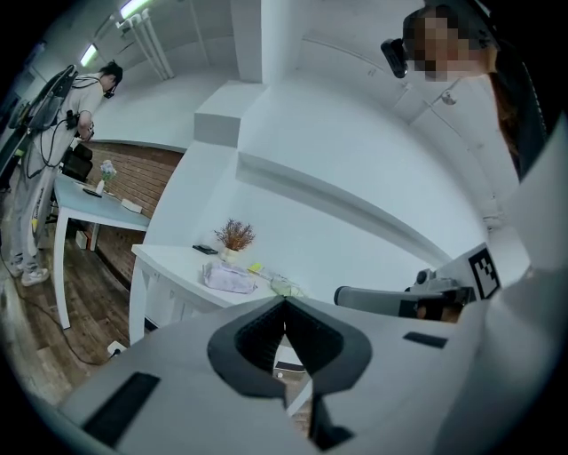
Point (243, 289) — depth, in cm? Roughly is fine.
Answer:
roughly 40 cm
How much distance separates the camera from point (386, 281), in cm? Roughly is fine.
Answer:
roughly 94 cm
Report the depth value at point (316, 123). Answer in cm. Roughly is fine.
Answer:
roughly 91 cm
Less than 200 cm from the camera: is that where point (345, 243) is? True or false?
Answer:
true
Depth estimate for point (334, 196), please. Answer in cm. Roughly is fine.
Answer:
roughly 99 cm
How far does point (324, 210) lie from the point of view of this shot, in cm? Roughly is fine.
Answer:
roughly 99 cm
